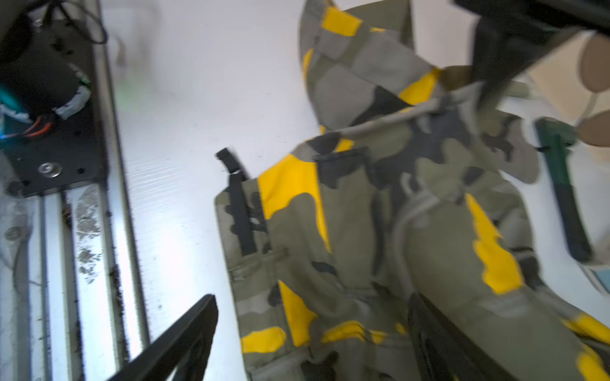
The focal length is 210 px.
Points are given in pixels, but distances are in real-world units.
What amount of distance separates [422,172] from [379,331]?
0.457 ft

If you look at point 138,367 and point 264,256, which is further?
point 264,256

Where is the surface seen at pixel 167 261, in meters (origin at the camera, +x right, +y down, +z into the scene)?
(-0.135, 0.067, 0.201)

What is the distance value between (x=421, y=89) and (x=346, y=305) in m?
0.230

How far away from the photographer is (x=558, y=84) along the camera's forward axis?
0.420 metres

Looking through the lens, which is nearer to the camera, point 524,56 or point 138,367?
point 138,367

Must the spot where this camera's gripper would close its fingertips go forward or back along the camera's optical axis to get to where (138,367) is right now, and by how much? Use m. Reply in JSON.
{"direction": "back", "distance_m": 0.032}

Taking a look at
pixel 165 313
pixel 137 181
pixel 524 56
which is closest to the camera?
pixel 524 56

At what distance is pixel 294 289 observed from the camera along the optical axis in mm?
212

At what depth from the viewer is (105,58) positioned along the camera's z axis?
0.824ft

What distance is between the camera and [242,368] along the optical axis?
0.187 metres

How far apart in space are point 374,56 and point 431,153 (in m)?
0.125

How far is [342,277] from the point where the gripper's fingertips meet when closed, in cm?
11.5

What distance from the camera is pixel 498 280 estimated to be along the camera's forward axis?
0.175 metres

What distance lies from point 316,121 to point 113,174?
22.8cm

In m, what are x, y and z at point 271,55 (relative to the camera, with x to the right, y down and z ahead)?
(-0.057, -0.174, 0.305)

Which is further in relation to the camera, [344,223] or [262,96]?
[262,96]

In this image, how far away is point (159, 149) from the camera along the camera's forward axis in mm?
232

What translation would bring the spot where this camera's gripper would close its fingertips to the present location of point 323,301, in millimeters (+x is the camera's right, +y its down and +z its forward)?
(14, 57, 116)

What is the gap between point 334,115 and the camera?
10.54 inches

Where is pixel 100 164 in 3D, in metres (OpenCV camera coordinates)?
(-0.203, -0.019, 0.205)

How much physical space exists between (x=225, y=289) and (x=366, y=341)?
0.453 feet

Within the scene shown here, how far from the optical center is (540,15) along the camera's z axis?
131 millimetres

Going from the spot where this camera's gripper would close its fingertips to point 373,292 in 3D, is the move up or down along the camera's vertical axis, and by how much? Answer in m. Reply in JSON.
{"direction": "down", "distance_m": 0.042}

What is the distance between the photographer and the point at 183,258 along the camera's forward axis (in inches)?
8.03

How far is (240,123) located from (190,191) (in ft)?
0.309

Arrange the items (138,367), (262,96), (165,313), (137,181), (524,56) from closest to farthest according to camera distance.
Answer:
(138,367) → (524,56) → (165,313) → (137,181) → (262,96)
